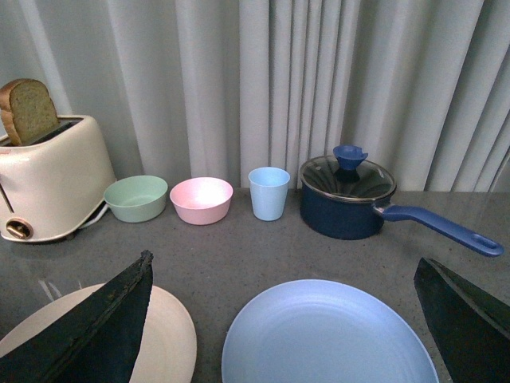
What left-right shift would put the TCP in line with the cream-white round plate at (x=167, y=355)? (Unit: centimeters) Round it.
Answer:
11 cm left
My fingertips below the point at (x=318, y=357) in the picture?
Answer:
no
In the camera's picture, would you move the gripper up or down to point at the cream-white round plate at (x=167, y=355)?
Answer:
down
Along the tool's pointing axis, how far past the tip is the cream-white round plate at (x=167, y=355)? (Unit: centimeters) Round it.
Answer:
14 cm
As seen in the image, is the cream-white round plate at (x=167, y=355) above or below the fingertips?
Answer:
below
